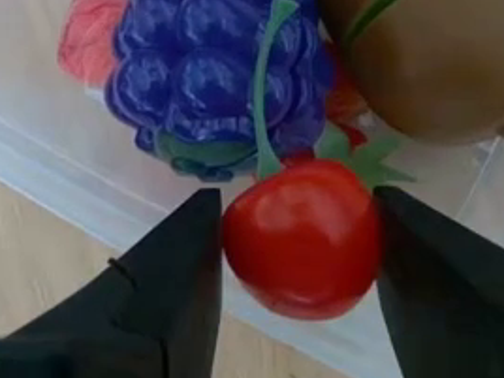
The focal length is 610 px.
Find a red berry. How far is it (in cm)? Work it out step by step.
Position in the image: (303, 236)
Endpoints: (264, 179), (355, 306)
Size in pixels = √((355 - 264)² + (306 - 179)²) = 156 px
Actual size ≈ 2.4 cm
Distance from the camera = focal length × actual size / size in pixels = 610 × 2.4 / 156 = 9.4 cm
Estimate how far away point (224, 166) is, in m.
0.12
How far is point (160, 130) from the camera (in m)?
0.12
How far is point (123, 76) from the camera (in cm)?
12.0
